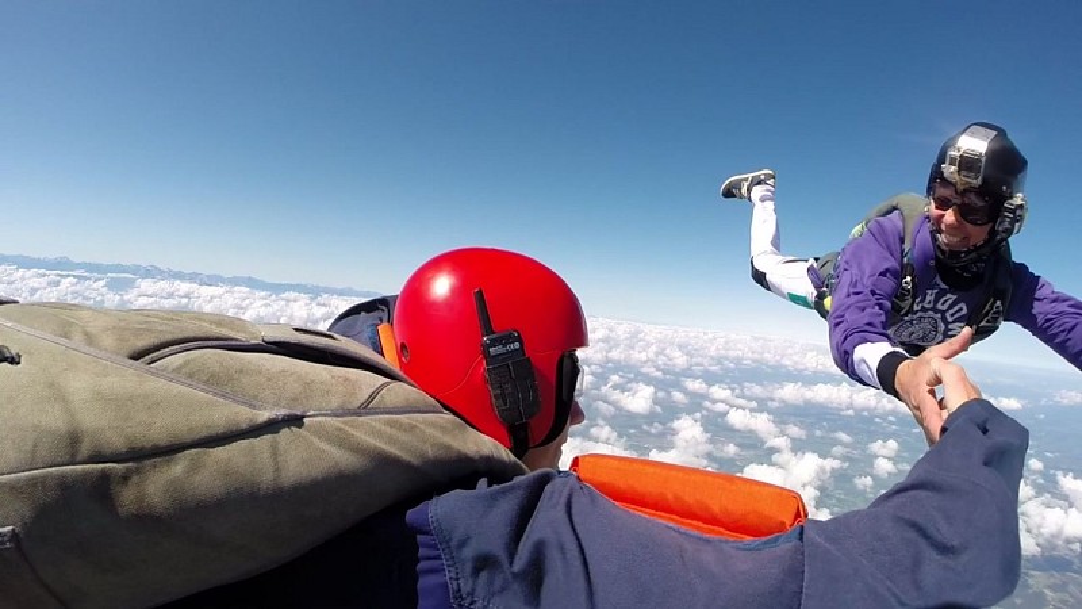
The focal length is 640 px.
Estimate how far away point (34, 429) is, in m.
0.46
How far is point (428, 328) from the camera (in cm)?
84.2
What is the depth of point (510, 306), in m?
0.83
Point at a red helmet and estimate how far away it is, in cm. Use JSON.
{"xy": [494, 343], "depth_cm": 79.7}
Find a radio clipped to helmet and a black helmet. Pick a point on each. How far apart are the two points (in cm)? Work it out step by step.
Radio clipped to helmet: at (509, 376), depth ≈ 79.2 cm
Black helmet: at (986, 177), depth ≈ 113.5 cm
Offset in the image plane ≈ 89.2 cm
Depth offset = 113.5 - 79.2 = 34.3 cm
Distance = sqrt(offset in the image plane^2 + depth offset^2) = sqrt(89.2^2 + 34.3^2) = 95.6 cm
